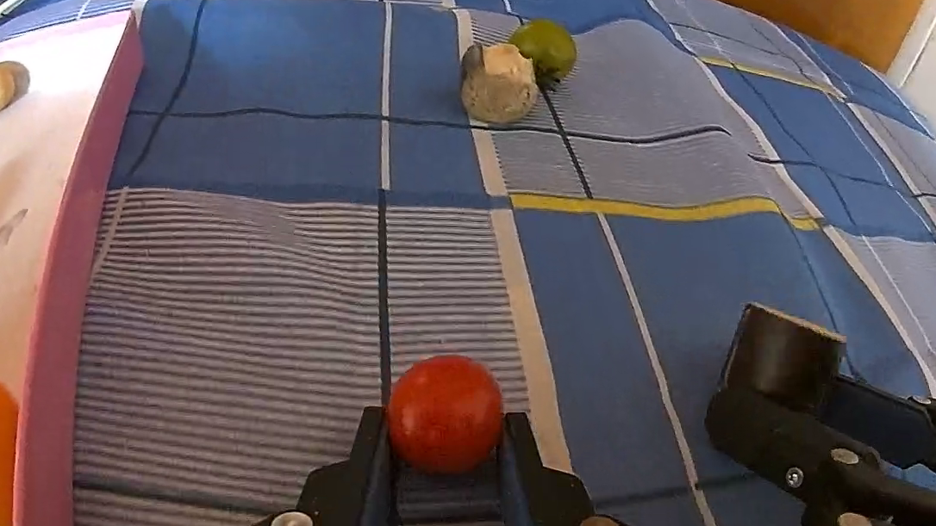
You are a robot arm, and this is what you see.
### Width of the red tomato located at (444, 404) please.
Approximately 25mm.

